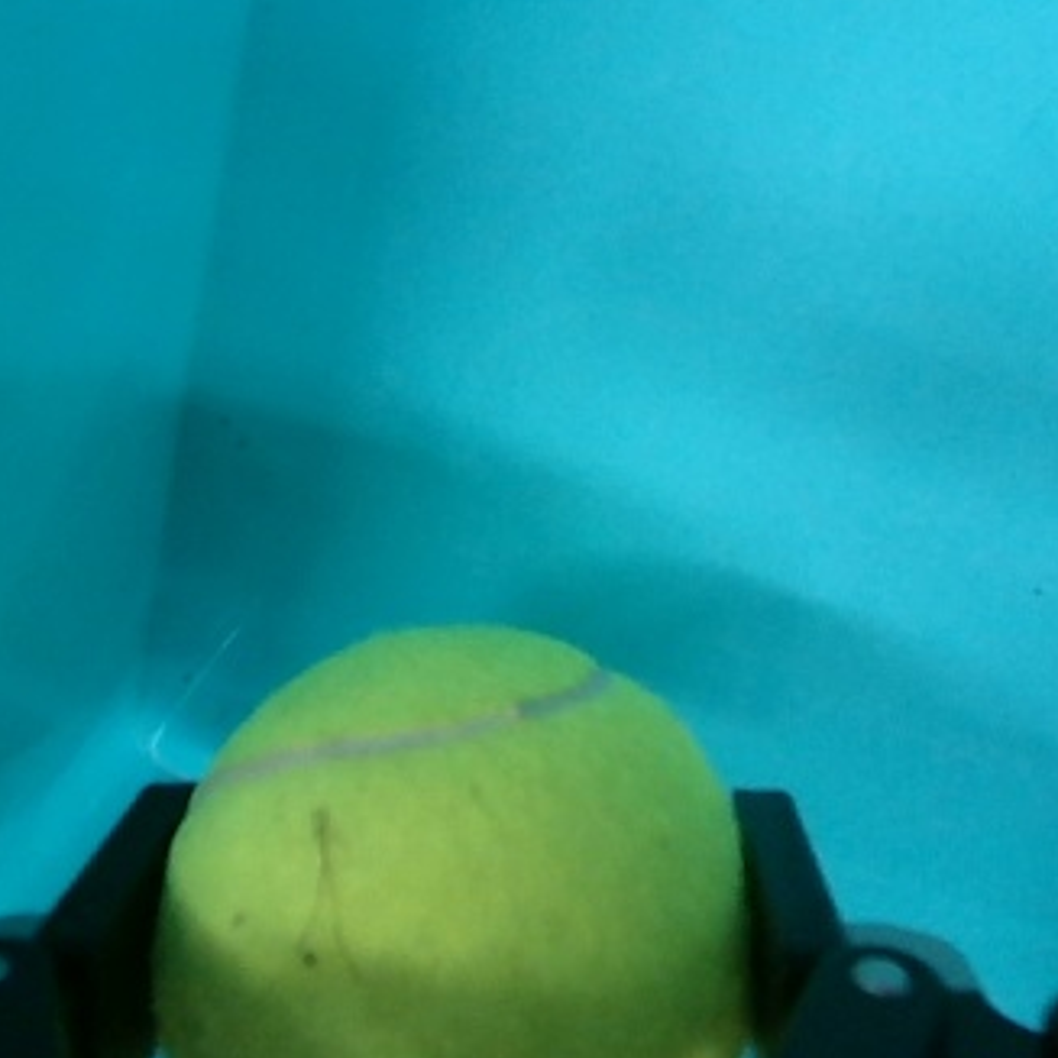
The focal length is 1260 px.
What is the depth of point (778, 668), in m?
0.195
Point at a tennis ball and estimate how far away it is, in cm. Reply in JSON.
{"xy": [454, 933], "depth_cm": 11.6}
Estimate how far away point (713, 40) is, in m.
0.161
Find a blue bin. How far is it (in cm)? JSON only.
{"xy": [842, 166], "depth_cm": 16.5}
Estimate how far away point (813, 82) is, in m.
0.162
